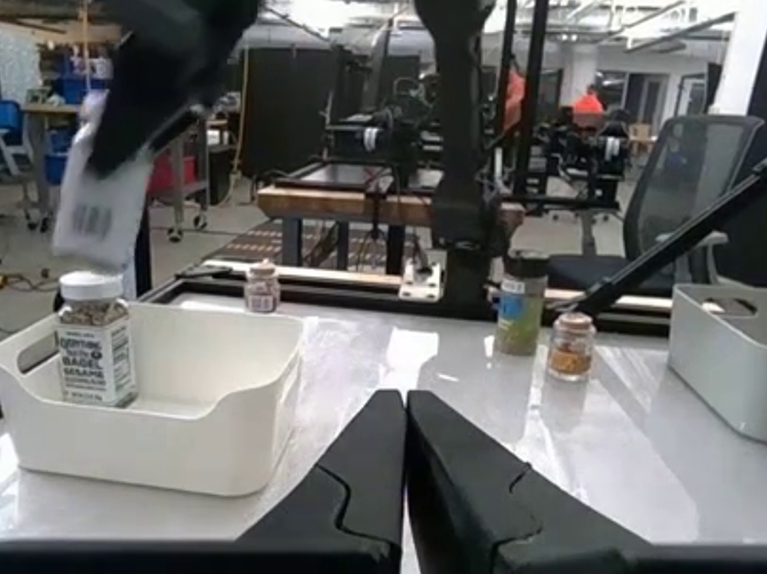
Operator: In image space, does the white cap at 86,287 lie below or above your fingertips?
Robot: Above.
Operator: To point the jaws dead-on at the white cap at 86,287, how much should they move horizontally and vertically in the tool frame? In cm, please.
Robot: Left 17.9 cm, then down 6.0 cm.
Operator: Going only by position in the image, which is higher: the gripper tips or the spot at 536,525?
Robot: The gripper tips.
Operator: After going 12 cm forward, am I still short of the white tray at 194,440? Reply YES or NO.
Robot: YES.
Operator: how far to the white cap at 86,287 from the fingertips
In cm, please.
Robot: About 33.0 cm.
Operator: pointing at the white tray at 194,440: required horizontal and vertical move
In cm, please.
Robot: Left 10.6 cm, then down 14.1 cm.
